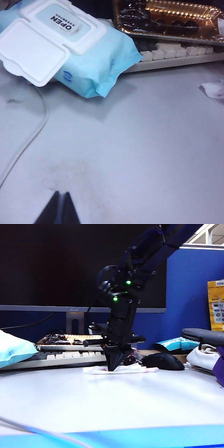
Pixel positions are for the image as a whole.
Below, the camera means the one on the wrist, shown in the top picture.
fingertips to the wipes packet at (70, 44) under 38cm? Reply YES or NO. YES
